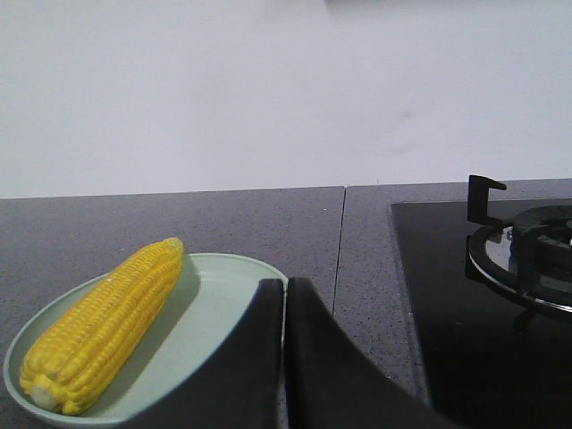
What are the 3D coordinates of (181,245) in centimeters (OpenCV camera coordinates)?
(-9.9, 4.1, 41.1)

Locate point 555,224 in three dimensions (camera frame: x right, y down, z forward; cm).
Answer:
(24.7, 2.2, 41.3)

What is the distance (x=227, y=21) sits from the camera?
582 mm

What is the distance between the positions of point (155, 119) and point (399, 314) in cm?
46.1

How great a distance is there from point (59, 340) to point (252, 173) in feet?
1.467

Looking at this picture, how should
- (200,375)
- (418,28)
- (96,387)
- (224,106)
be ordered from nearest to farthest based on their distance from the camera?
1. (200,375)
2. (96,387)
3. (418,28)
4. (224,106)

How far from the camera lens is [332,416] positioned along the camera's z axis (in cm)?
6.0

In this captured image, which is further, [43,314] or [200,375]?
[43,314]

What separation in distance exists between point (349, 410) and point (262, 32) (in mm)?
574

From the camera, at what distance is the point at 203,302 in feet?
1.238

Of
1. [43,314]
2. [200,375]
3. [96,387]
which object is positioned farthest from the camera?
[43,314]

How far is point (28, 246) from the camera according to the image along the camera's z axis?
0.564 metres

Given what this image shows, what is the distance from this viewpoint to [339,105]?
0.610 meters

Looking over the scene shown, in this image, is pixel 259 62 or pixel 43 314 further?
pixel 259 62

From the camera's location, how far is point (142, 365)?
0.310m

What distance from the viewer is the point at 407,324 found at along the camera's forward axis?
34.1 cm

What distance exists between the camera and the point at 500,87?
57.8cm

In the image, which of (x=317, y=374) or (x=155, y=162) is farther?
(x=155, y=162)

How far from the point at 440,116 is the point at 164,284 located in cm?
43.4

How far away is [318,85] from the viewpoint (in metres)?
0.602

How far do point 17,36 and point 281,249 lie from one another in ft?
1.688

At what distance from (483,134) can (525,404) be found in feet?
1.419

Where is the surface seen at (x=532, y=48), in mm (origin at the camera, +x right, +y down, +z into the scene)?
(303, -190, 552)
